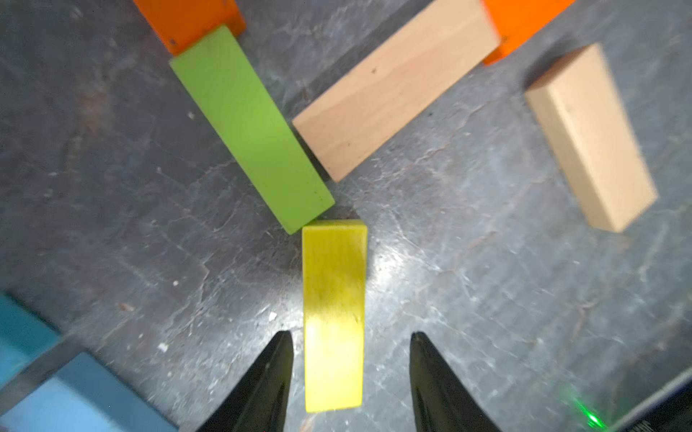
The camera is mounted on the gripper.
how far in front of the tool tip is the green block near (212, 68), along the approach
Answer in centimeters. 3.9 cm
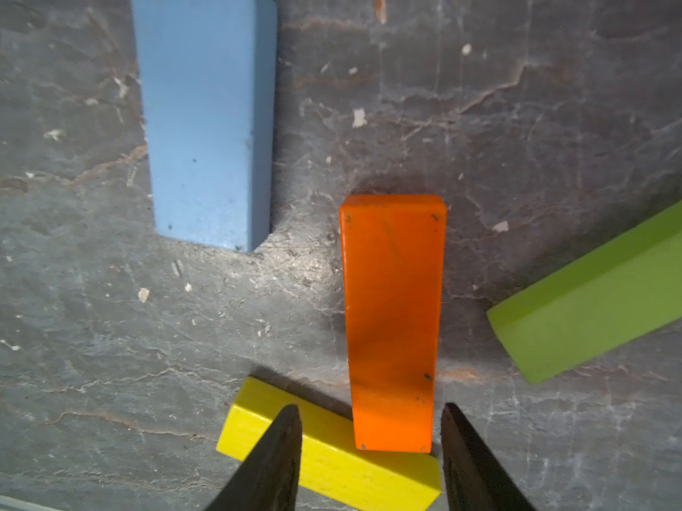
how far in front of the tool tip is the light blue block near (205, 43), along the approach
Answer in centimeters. 2.1 cm
